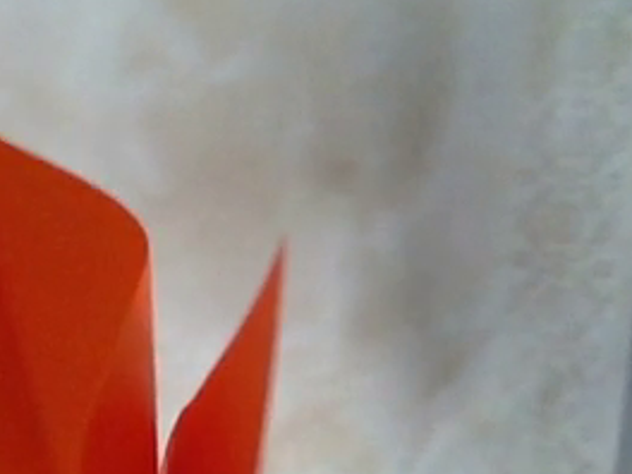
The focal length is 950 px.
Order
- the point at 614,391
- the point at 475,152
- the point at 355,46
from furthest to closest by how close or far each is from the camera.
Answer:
1. the point at 614,391
2. the point at 475,152
3. the point at 355,46

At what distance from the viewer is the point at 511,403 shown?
1.357 ft

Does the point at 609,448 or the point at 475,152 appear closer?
the point at 475,152

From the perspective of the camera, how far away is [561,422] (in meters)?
0.487

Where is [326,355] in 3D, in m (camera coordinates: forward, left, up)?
(0.265, -0.003, -0.033)

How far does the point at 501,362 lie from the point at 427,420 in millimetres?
74

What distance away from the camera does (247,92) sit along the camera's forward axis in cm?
21.8

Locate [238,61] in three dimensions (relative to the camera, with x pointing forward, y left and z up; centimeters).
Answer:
(21.4, 1.8, 3.9)

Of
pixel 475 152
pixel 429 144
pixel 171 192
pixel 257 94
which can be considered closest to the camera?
pixel 171 192

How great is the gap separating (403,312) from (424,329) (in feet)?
0.062

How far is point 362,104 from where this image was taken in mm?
268

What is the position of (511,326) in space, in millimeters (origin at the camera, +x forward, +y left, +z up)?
(402, -78, -37)

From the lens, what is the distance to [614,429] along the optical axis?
59.1cm

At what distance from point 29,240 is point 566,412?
1.283 ft

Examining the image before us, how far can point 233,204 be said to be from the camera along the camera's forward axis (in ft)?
0.713

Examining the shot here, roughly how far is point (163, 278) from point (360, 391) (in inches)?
4.15

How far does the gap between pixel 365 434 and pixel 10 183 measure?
0.556 feet

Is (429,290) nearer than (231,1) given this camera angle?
No

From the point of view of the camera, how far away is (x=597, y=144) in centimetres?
48.4

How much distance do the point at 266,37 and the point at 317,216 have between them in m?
0.052

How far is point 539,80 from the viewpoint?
1.310 ft

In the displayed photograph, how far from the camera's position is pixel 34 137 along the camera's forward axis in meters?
0.161

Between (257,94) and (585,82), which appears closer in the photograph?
(257,94)
